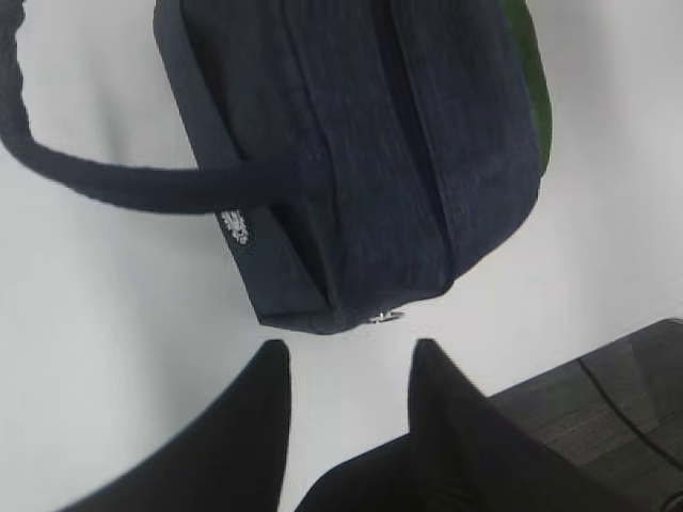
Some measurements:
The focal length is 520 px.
> How far away from the viewer does point column 438, row 128 sit in meters? Leave out the unit.
0.201
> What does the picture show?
A dark navy fabric bag with a strap lies on a white surface, with the dark gripper fingers at the bottom and a dark wood-like surface in the lower right.
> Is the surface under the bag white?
Yes, it's white.
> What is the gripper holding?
Nothing; its fingers are open.
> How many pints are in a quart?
Two pints.
> Give the depth of point column 244, row 176 relative to the camera. I need it in meters. Leave out the unit.
0.190
